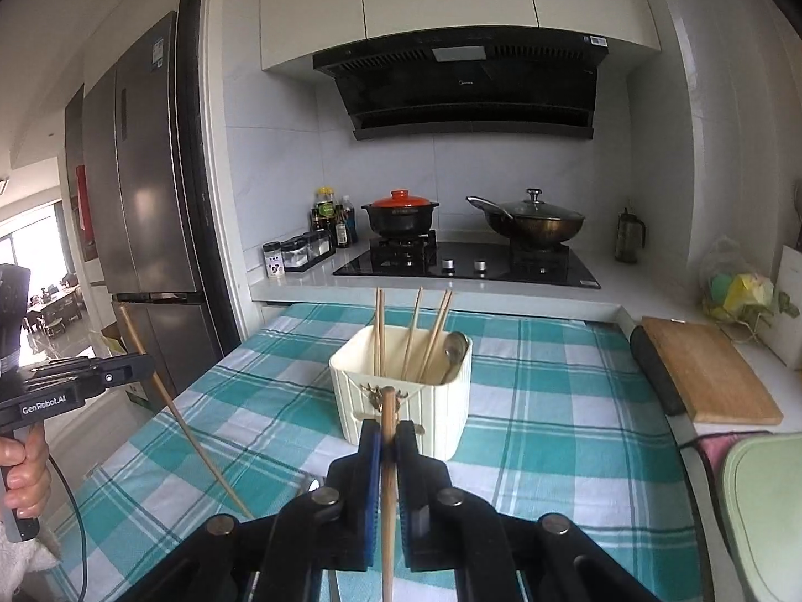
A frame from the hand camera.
Distance (the wok at (531,221), the red-lidded pot at (402,214)) (centimetres): 39
true width of the red-lidded pot (centimetres): 21
which farther the red-lidded pot or the chopstick at (426,356): red-lidded pot
Distance (the chopstick at (426,356), the metal spoon at (454,343)) (centimetres): 4
